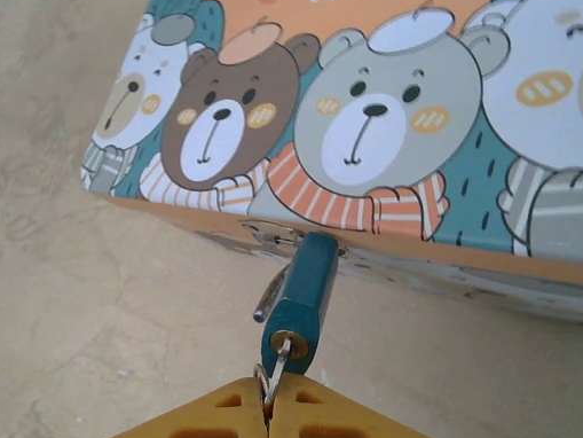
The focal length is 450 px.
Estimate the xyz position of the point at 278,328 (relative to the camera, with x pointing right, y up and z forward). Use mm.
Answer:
(-3, -22, 89)

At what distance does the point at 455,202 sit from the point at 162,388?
0.542ft

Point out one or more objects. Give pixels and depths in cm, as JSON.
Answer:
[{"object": "padlock", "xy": [302, 303], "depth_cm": 9.2}, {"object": "box", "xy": [386, 137], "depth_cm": 10.1}, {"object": "key", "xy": [274, 370], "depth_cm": 8.6}]

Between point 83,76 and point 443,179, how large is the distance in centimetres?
33.7

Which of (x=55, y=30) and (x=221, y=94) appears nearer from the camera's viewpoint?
(x=221, y=94)

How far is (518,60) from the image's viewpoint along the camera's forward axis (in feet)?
0.300

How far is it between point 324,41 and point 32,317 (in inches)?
9.94

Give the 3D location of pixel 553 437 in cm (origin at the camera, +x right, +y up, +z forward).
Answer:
(7.3, -6.0, 12.5)

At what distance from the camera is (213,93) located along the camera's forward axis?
0.136m

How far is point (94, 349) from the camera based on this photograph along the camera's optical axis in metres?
0.232

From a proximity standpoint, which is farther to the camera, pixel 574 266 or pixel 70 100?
pixel 70 100

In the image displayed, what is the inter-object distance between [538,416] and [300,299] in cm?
8.7

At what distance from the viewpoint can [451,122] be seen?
0.308ft

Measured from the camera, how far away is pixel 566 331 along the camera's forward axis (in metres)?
0.133

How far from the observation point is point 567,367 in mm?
130

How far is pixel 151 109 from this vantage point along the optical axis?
15.0cm

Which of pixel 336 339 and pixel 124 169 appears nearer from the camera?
pixel 124 169

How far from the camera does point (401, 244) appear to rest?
3.79 inches
